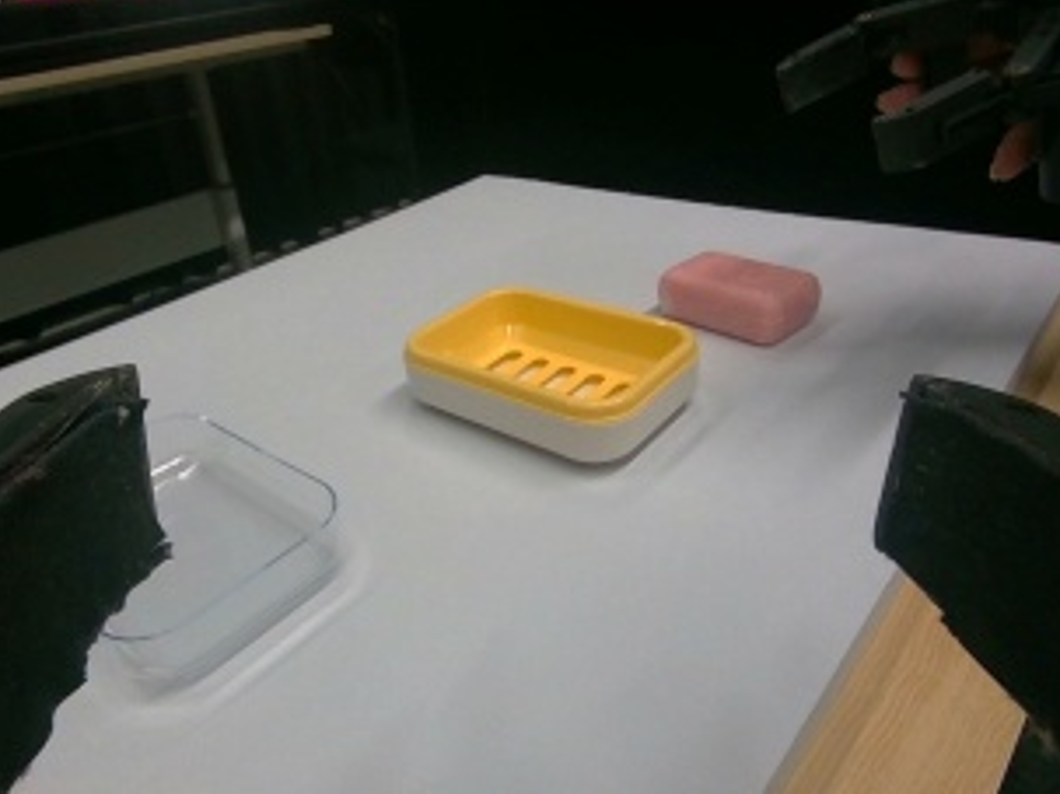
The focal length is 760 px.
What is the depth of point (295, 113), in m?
2.060
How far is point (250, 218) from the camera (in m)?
2.080
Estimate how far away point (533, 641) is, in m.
0.258
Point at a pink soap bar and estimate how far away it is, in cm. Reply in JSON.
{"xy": [729, 295], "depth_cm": 41.8}
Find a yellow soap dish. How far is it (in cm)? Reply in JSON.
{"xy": [564, 369], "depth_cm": 39.9}
